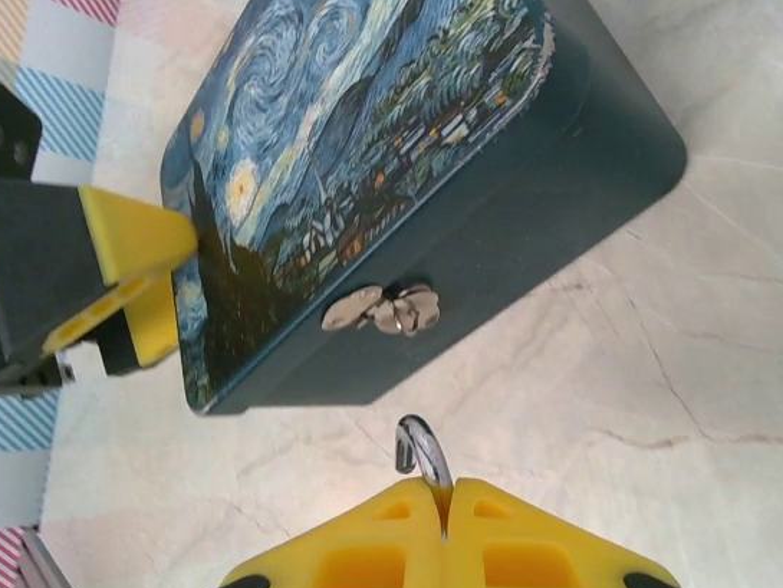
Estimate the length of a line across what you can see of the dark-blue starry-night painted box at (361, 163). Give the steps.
Actual span ~ 14.2 cm
Edge pixels: (249, 4), (477, 327)
Span in the image = sqrt((477 - 249)**2 + (327 - 4)**2) = 395 px
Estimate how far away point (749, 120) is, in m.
0.151
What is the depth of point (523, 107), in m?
0.110
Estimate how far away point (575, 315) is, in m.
0.181
